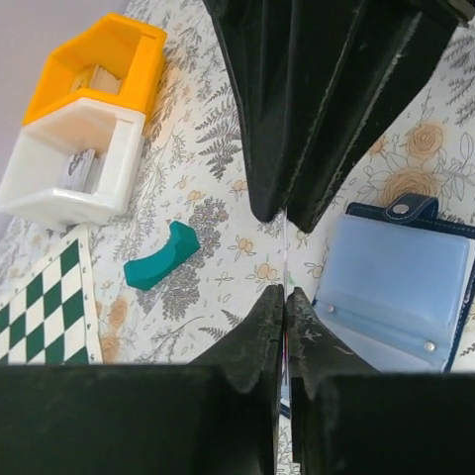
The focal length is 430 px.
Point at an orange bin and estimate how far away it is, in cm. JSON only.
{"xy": [121, 44], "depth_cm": 52.7}
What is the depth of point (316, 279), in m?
0.32
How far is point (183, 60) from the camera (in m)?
0.53
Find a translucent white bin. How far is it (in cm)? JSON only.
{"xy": [92, 124], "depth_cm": 48.9}
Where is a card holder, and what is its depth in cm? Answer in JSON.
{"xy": [407, 259], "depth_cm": 26.2}
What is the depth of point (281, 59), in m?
0.13
